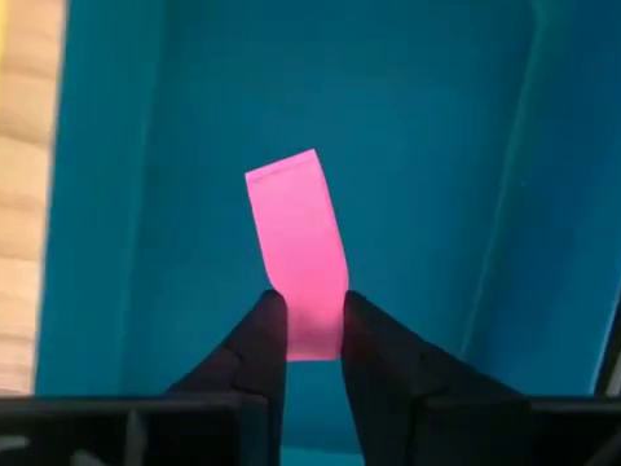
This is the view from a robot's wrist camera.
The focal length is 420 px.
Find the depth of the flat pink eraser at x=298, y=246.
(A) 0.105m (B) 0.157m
(A) 0.105m
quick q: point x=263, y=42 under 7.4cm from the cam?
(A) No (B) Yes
(A) No
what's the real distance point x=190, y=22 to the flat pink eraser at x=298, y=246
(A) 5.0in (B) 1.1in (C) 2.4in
(A) 5.0in
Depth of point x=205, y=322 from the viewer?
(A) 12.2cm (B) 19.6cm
(B) 19.6cm
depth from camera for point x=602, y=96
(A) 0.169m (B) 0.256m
(A) 0.169m
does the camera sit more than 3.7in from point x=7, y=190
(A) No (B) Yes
(B) Yes
